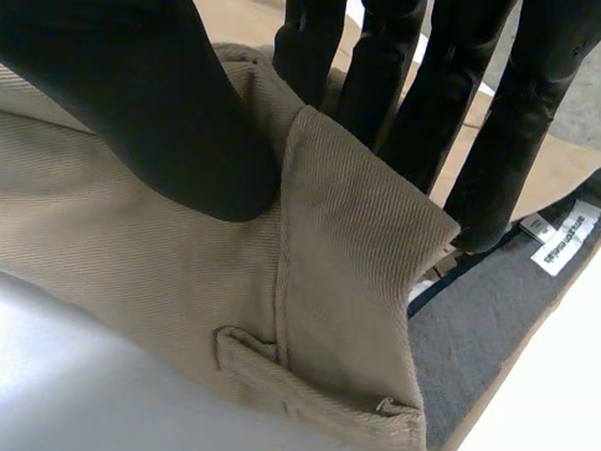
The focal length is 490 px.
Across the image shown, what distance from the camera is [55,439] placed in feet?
0.774

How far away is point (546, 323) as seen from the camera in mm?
385

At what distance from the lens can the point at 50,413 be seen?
0.794ft

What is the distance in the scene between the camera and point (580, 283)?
431 millimetres

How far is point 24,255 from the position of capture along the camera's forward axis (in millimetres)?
198

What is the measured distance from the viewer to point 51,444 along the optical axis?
235mm

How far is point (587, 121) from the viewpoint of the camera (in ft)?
1.883

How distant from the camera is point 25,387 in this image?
9.66 inches
